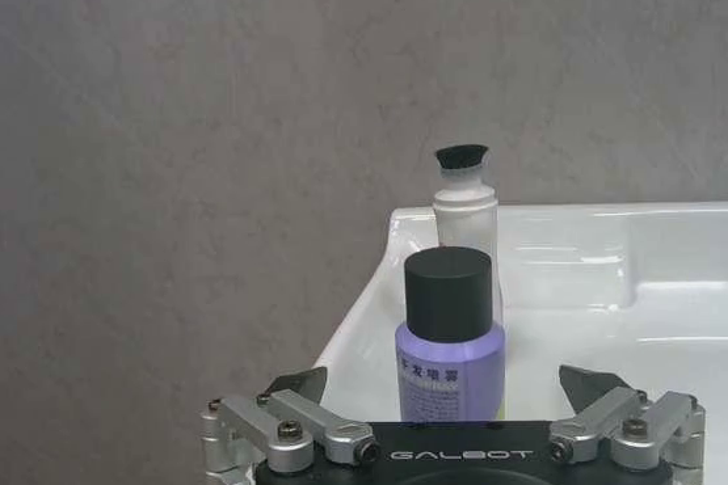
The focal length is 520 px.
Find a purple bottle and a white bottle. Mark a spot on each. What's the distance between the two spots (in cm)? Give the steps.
Purple bottle: pixel (449, 345), depth ≈ 18.6 cm
White bottle: pixel (465, 207), depth ≈ 29.6 cm
Gap across the image ≈ 6.3 cm
Depth gap = 29.6 − 18.6 = 11.0 cm
Straight-line distance = √(gap across the image² + depth gap²) = √(6.3² + 11.0²) = 12.7 cm
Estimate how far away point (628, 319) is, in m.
0.389
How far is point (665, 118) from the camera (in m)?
0.431
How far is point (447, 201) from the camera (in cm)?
29.8
